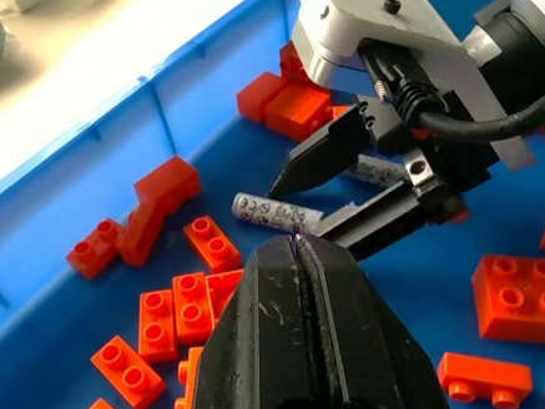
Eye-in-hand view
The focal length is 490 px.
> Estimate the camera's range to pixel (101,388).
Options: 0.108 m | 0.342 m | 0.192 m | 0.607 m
0.192 m
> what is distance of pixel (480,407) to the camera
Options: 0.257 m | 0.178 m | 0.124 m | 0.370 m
0.178 m
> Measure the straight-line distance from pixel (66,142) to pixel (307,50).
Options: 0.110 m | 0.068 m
0.110 m
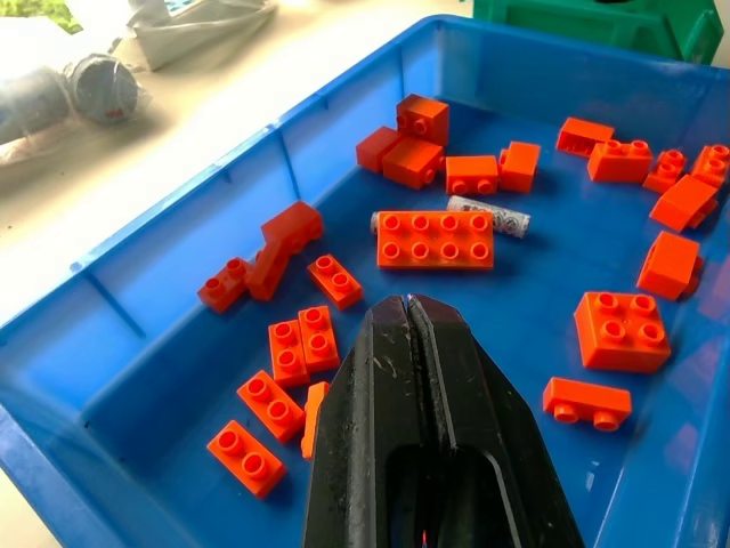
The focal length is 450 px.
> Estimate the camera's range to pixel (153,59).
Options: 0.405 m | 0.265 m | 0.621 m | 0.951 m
0.405 m
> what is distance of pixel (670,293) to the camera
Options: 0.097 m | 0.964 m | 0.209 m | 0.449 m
0.209 m
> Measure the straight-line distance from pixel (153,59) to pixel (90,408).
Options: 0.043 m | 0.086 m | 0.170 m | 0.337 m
0.337 m
